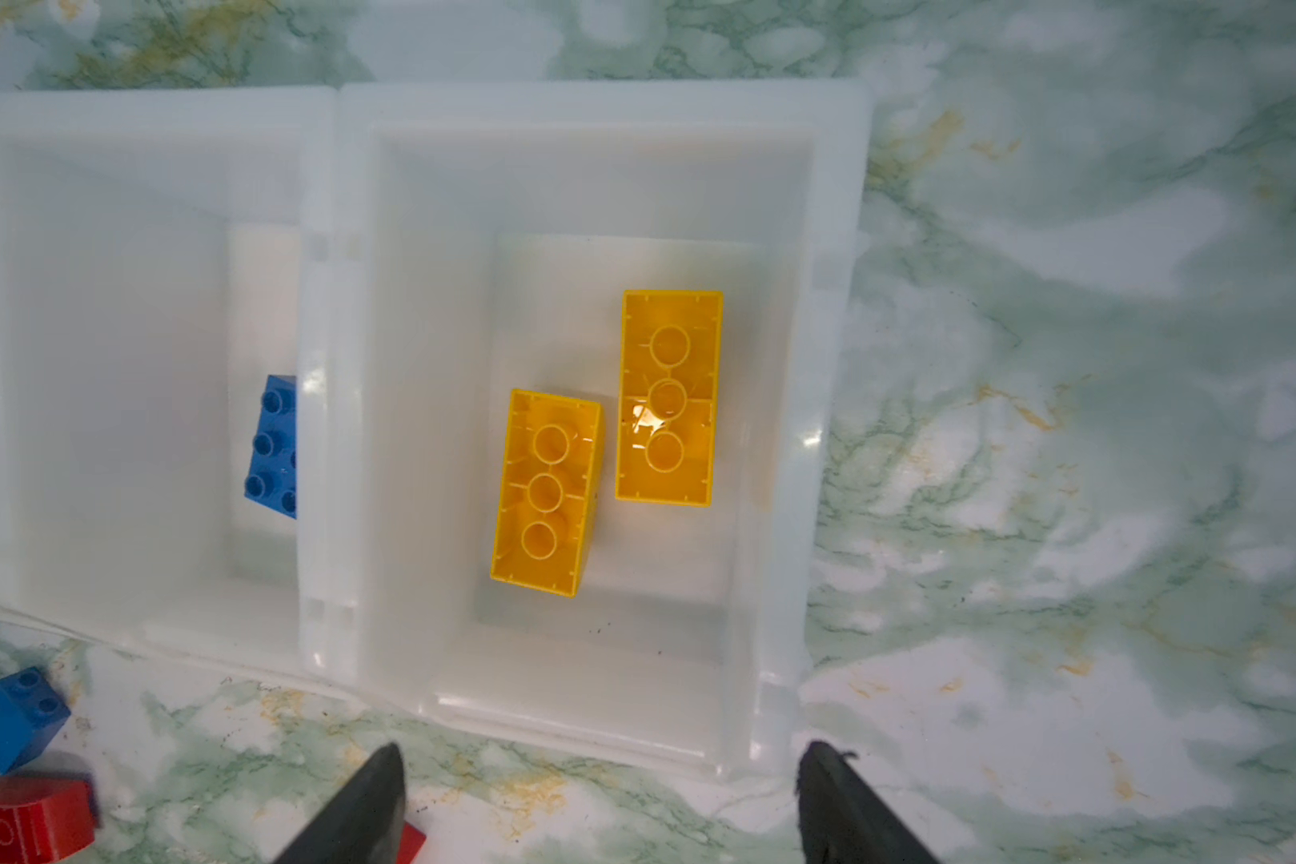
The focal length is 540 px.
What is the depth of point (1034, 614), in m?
0.182
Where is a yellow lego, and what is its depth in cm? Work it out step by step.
Pixel: (553, 442)
Edges: (537, 588), (559, 396)
Size in the image = √((559 - 537)² + (588 - 396)²) = 193 px
Physical size ≈ 6.3 cm
Depth = focal length · physical size / size in the image = 540 · 6.3 / 193 = 17.6 cm
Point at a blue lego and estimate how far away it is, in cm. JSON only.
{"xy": [270, 475], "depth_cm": 20.9}
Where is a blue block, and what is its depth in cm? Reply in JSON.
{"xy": [20, 715], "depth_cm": 26.5}
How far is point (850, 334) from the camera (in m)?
0.183
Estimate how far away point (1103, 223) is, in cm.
16.5
